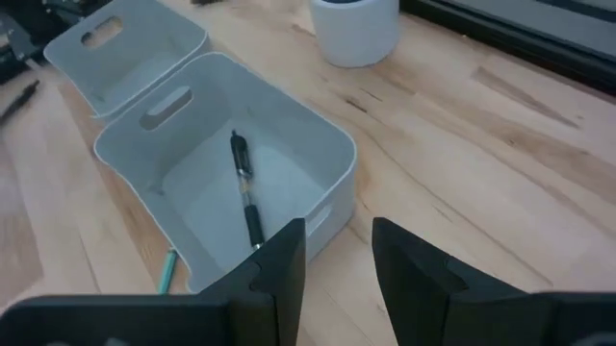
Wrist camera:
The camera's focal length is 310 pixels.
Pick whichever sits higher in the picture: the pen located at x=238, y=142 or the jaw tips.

The pen located at x=238, y=142

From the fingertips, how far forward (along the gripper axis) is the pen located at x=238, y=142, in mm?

Approx. 212 millimeters

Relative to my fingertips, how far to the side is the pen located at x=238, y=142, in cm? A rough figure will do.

Left: 8 centimeters

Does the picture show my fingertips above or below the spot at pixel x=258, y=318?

Above

